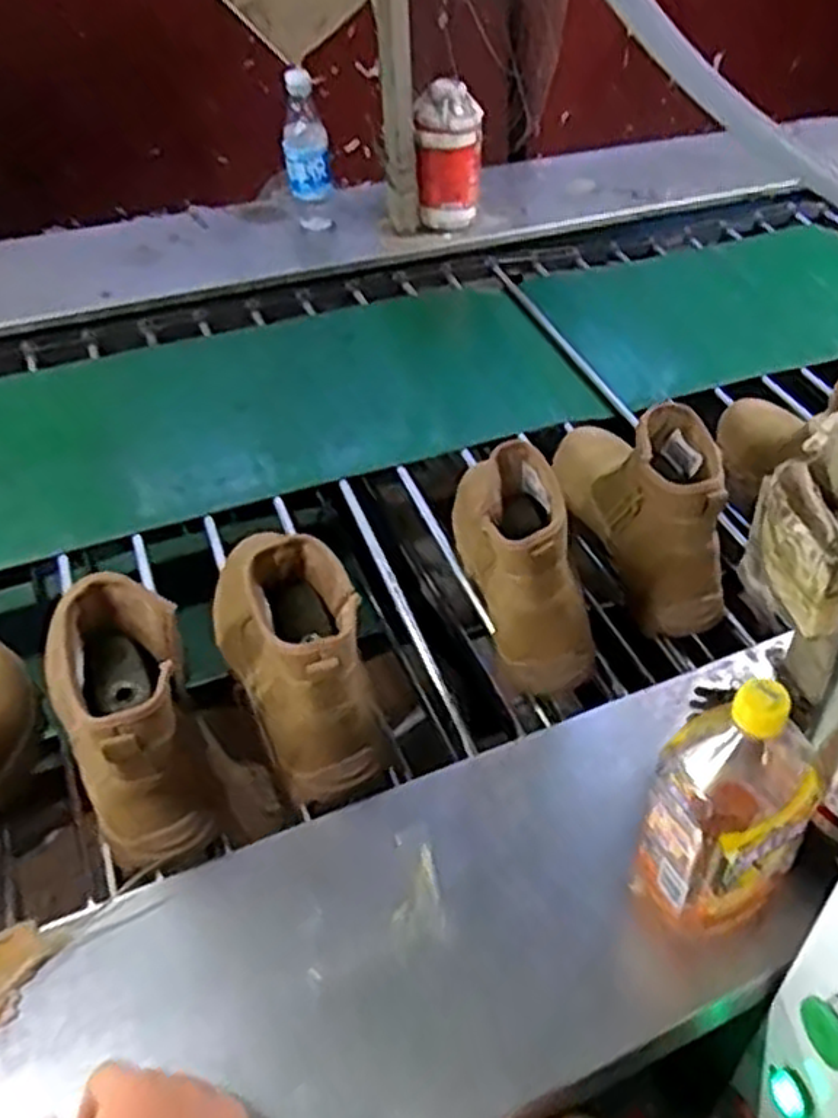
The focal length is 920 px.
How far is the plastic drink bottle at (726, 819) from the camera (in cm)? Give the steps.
Edge pixels: (778, 682), (676, 925)
True size ≈ 16.8 cm
Apparent size = √((778 − 676)² + (925 − 682)²) = 264 px
Depth = focal length × true size / apparent size = 920 × 16.8 / 264 = 58.5 cm
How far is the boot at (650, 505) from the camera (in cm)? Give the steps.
Edge pixels: (667, 401), (667, 637)
True size ≈ 22.4 cm
Apparent size = 637 − 401 = 236 px
Depth = focal length × true size / apparent size = 920 × 22.4 / 236 = 87.3 cm
